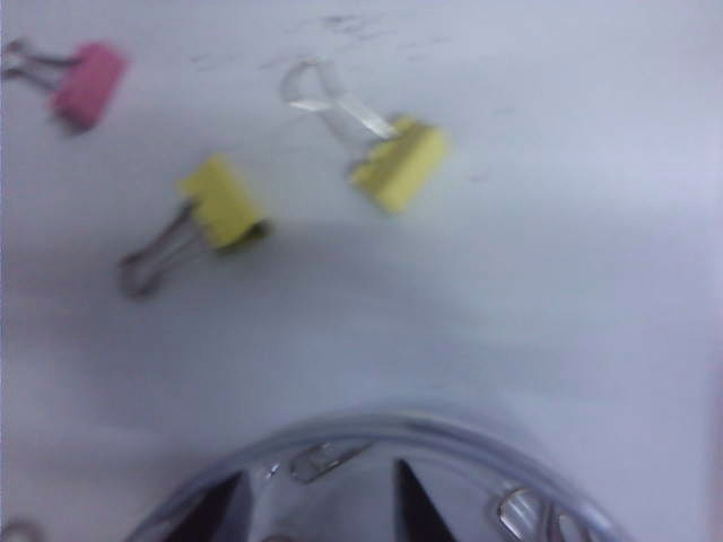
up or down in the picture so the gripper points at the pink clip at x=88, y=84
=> Up
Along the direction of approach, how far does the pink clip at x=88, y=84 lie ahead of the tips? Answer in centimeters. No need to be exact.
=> 11 cm
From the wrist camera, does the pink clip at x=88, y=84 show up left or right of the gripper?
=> Left
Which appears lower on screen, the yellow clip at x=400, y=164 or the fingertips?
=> The fingertips
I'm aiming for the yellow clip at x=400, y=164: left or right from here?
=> Right
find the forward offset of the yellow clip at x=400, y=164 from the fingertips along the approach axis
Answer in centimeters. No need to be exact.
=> 7 cm
